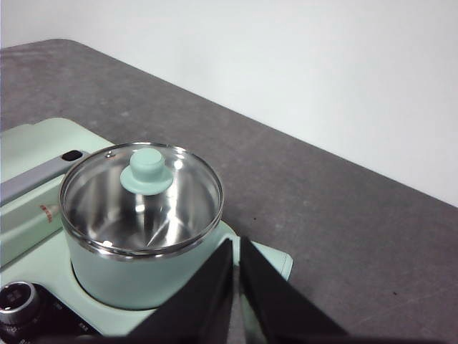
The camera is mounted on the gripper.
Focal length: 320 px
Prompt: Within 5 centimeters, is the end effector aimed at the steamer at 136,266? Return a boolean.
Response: false

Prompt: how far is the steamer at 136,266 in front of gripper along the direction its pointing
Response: roughly 0.122 meters

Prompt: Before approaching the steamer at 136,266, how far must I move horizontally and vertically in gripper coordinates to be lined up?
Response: 0.084 meters to the left, 0.102 meters down

